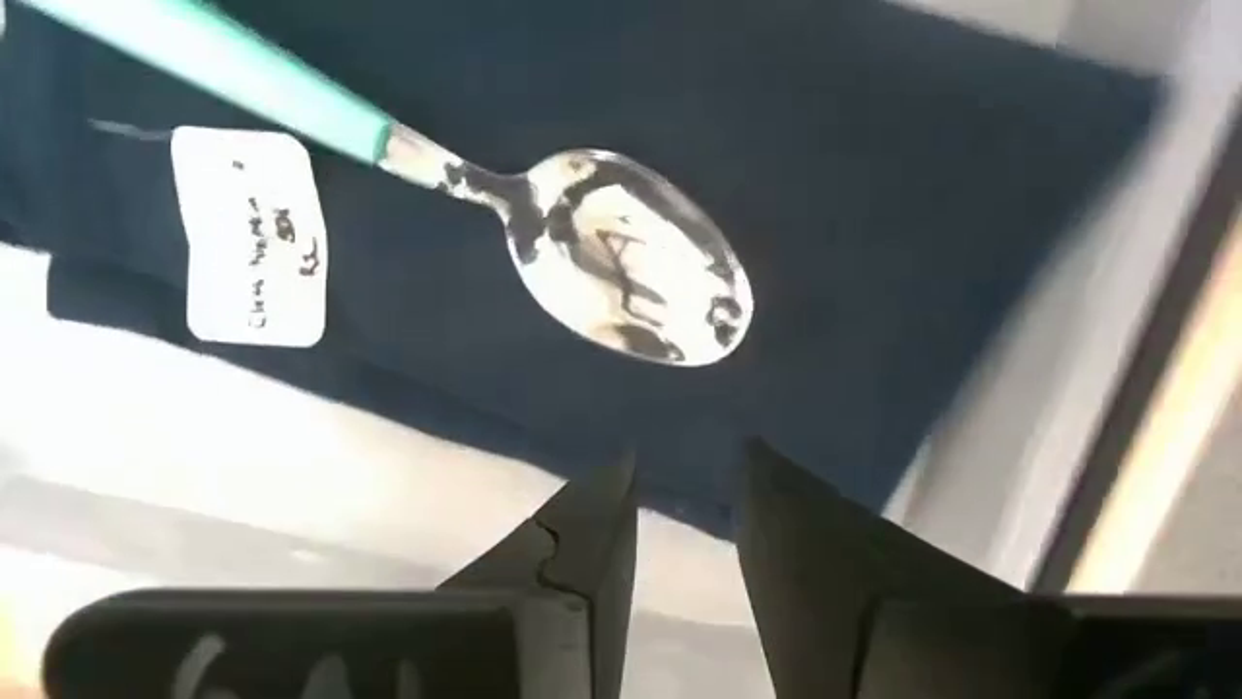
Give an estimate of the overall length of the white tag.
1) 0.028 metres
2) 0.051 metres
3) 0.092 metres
2) 0.051 metres
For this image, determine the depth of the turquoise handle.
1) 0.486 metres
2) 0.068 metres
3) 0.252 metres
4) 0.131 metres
4) 0.131 metres
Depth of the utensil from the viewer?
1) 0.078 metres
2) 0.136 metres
2) 0.136 metres
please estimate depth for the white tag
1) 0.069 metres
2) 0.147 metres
2) 0.147 metres
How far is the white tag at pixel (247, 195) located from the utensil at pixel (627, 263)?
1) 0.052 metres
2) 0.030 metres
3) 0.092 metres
3) 0.092 metres
